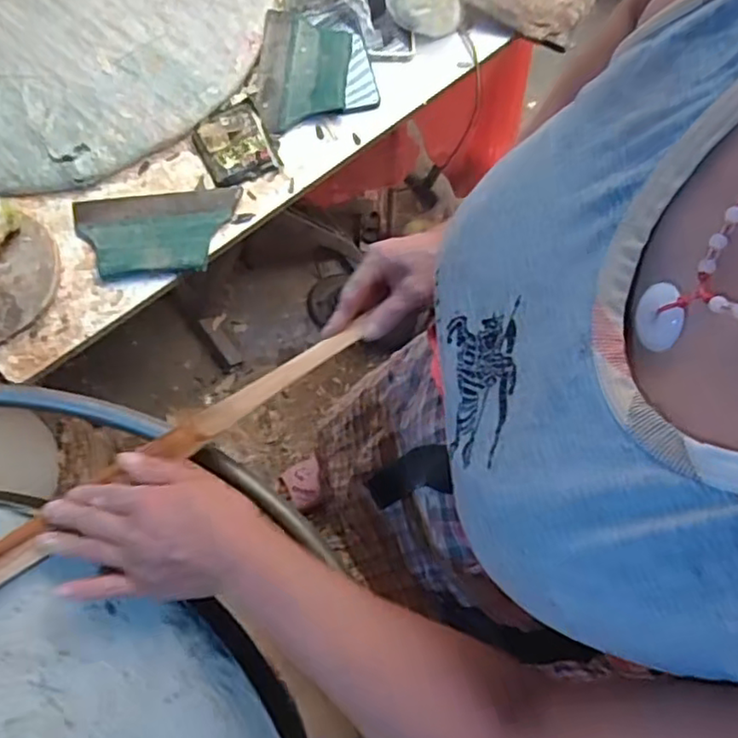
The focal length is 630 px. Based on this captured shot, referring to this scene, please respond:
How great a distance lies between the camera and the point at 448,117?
1.340 meters

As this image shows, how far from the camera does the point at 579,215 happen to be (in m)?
0.258

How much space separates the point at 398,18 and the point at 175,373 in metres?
0.887

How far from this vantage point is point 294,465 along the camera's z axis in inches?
53.20

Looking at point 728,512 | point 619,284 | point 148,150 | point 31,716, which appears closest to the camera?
point 728,512

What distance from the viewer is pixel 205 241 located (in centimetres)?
77.8

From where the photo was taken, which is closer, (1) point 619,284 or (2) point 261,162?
(1) point 619,284

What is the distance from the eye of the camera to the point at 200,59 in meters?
0.874

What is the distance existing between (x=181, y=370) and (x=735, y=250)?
1.364 meters

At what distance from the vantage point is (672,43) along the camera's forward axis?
239mm

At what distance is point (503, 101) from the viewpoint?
133.7cm

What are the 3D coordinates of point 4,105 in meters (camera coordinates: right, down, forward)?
(-0.481, -0.348, 0.838)

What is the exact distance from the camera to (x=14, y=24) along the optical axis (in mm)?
900

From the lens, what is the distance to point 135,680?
0.444 metres

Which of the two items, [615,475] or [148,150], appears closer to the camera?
[615,475]

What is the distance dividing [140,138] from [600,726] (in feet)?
2.681

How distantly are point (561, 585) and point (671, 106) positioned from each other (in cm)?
18.4

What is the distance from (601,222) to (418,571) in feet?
1.659

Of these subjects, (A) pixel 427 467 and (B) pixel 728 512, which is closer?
(B) pixel 728 512

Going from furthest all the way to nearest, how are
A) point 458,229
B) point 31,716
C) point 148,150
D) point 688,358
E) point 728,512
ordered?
1. point 148,150
2. point 31,716
3. point 458,229
4. point 688,358
5. point 728,512

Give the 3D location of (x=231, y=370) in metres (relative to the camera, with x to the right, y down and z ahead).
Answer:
(-0.310, 0.003, 1.425)

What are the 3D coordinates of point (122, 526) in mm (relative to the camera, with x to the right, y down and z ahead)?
(-168, 107, 429)

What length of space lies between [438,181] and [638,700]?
135.8 centimetres
